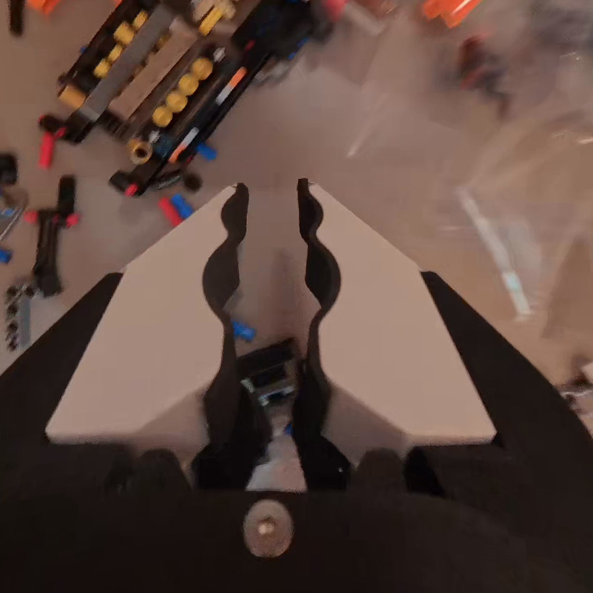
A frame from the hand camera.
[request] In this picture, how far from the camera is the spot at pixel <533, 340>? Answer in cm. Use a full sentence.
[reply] The spot at pixel <533, 340> is at a depth of 20.3 cm.
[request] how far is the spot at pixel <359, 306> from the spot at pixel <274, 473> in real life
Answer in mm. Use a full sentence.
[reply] The distance from the spot at pixel <274, 473> to the spot at pixel <359, 306> is 146 mm.
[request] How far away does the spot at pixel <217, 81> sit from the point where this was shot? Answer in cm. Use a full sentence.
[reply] The estimated depth of the spot at pixel <217, 81> from the camera is 15.6 cm.
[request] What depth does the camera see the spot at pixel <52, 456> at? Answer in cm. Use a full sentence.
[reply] The estimated depth of the spot at pixel <52, 456> from the camera is 6.3 cm.
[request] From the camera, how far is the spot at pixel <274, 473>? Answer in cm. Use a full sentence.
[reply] Relative to the camera, the spot at pixel <274, 473> sits at a depth of 21.0 cm.
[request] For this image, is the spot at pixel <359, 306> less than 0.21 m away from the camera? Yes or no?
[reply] yes
